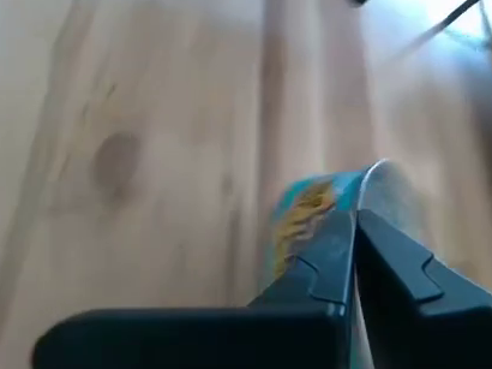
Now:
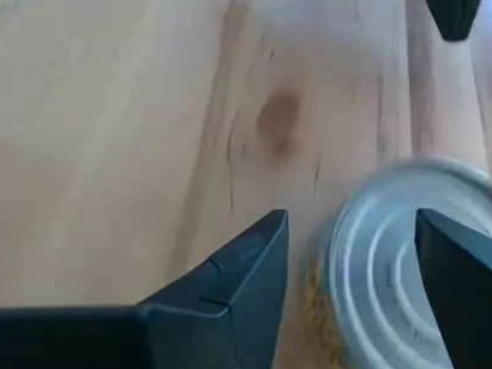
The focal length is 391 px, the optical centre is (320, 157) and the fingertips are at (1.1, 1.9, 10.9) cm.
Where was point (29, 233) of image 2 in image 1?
out of view
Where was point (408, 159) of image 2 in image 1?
[252, 198]
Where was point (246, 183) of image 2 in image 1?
[74, 244]
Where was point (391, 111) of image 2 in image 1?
[239, 147]
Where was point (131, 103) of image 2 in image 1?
out of view
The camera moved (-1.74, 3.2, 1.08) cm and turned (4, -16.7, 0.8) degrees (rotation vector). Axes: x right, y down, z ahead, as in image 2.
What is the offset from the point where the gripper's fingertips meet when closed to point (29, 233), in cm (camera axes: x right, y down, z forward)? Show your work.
Same point in image 1: out of view, so can't triangulate
Depth ≈ 12.0 cm
Right of the camera ≈ -9.1 cm
Down from the camera ≈ 2.4 cm
From the fingertips = (right, down, depth) − fingertips = (-9.1, 2.4, 12.0) − (1.1, 1.9, 10.9) = (-10.2, 0.5, 1.1) cm
Between the fingers? no
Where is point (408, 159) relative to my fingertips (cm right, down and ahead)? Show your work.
Same point in image 1: (252, 198)
Lens distortion: small
With the camera's turn undone = (252, 198) rotated by (-4, 16.7, -0.8) degrees = (368, 226)
Shift in y = 226 − 159 = 67 px
Pixels from centre = 226 − 157 = 69 px
Depth = (focal length × move down − pixels from centre × move ahead) ÷ shift = (391 × 3.2 − 69 × 1.08) ÷ 67 = (1251.2 − 74.52) ÷ 67 = 1176.68 ÷ 67 = 17.6 cm
Right of the camera = (x − centre x) × depth ÷ focal length = (408 − 320) × 17.6 ÷ 391 = 4.0 cm
Down from the camera = (y − centre y) × depth ÷ focal length = (159 − 157) × 17.6 ÷ 391 = 0.1 cm
From the fingertips = (right, down, depth) − fingertips = (4.0, 0.1, 17.6) − (1.1, 1.9, 10.9) = (2.9, -1.8, 6.7) cm
Between the fingers? no
